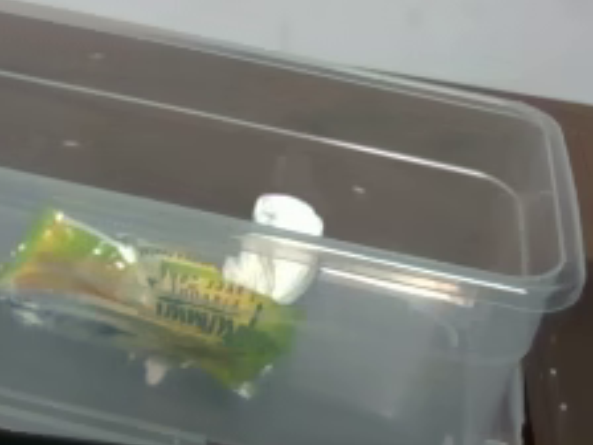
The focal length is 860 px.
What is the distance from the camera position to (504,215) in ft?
1.134

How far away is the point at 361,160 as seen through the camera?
367 mm

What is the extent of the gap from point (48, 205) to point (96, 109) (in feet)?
0.447

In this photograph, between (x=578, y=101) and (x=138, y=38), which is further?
(x=578, y=101)

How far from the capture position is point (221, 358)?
286 mm

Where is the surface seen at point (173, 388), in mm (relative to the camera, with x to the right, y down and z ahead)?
(-42, 56, 298)

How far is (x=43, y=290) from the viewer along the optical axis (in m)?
0.285

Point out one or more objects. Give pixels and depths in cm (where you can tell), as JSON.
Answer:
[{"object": "green-and-orange wrapper", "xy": [144, 295], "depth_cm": 27.7}, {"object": "white tissue wad", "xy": [284, 221]}, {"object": "clear tub", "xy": [96, 215]}]

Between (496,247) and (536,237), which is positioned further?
(496,247)

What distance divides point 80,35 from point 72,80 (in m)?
0.022

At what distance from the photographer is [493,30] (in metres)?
0.577

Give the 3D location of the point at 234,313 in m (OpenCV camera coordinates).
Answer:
(-0.019, 0.028, 0.272)

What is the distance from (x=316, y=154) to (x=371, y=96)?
3.7 centimetres

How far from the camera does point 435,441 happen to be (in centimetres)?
29.5

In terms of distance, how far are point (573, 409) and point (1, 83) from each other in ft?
0.942

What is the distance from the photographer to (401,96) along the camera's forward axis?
1.144 feet

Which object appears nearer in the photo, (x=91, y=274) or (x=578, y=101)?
(x=91, y=274)

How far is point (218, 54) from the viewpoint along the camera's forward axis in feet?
1.191
